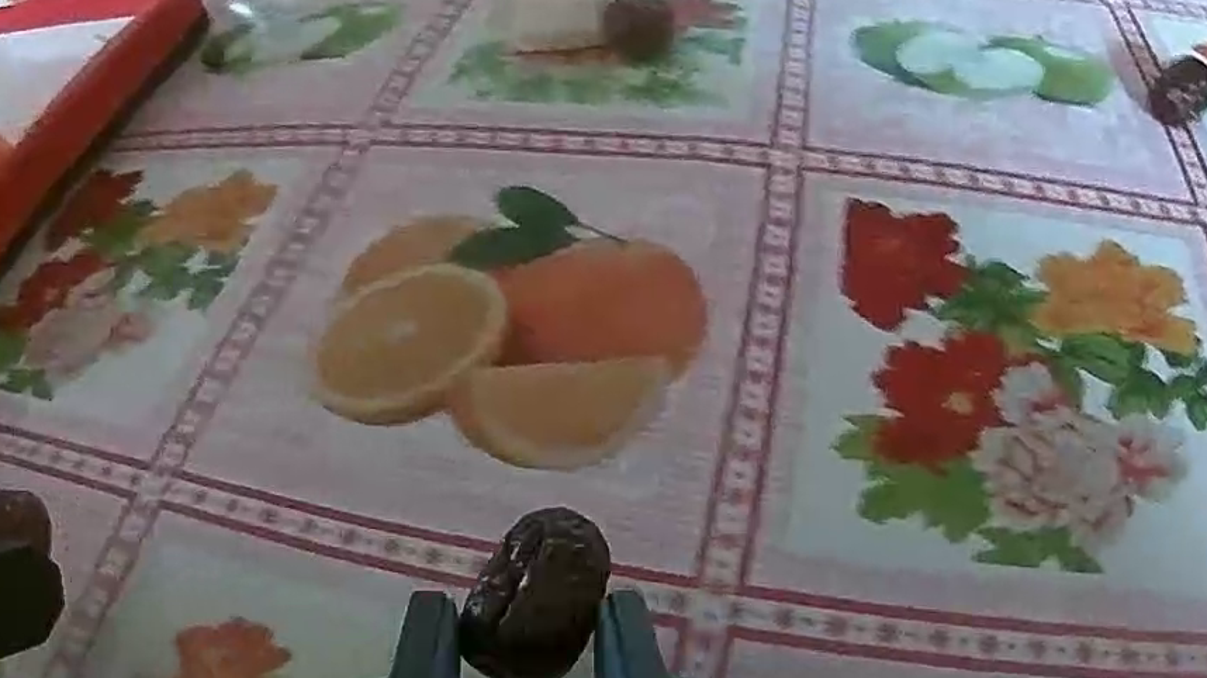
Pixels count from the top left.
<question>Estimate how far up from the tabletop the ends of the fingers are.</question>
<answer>about 17 millimeters</answer>
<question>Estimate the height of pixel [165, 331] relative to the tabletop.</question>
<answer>about 0 millimeters</answer>
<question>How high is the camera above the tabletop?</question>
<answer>about 141 millimeters</answer>
